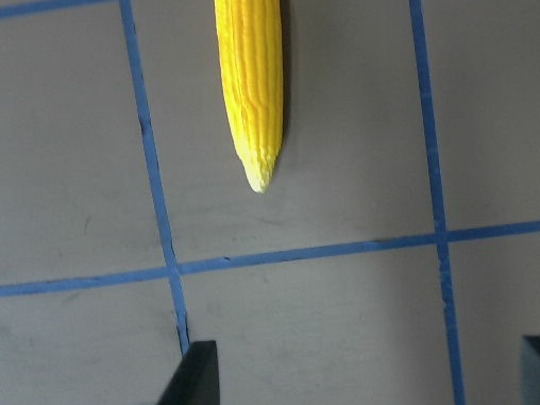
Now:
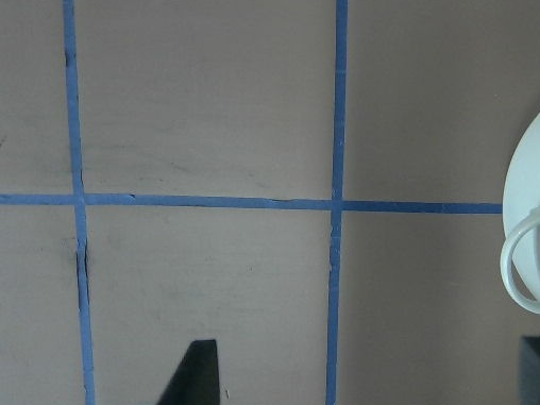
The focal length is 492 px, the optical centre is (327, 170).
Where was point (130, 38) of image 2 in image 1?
[204, 97]
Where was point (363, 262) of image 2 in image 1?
[478, 293]
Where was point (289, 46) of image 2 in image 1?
[369, 78]
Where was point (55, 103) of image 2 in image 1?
[136, 175]
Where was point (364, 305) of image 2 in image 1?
[486, 340]
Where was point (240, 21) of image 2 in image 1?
[315, 62]
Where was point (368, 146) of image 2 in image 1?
[467, 169]
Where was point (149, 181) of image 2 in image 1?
[241, 240]
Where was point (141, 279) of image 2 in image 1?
[246, 344]
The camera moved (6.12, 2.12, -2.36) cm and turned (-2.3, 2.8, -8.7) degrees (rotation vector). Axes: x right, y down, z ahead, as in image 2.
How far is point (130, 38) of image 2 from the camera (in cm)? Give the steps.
Same point in image 1: (204, 97)
Lens distortion: small
Without the rotation = (204, 97) rotated by (2.3, -2.8, 8.7) degrees = (191, 56)
Shift in x = 191 - 130 = 61 px
Pixels from centre = 191 - 327 = -136 px
Depth = (focal length * move right - pixels from centre * move ahead) / shift = (492 * 6.12 - (-136) * (-2.36)) / 61 = (3011.04 - 320.96) / 61 = 2690.08 / 61 = 44.1 cm
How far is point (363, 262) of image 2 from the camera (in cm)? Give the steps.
Same point in image 1: (478, 293)
Lens distortion: small
Without the rotation = (478, 293) rotated by (2.3, -2.8, 8.7) degrees = (433, 290)
Shift in x = 433 - 363 = 70 px
Pixels from centre = 433 - 327 = 106 px
Depth = (focal length * move right - pixels from centre * move ahead) / shift = (492 * 6.12 - 106 * (-2.36)) / 70 = (3011.04 - (-250.16)) / 70 = 3261.2 / 70 = 46.6 cm
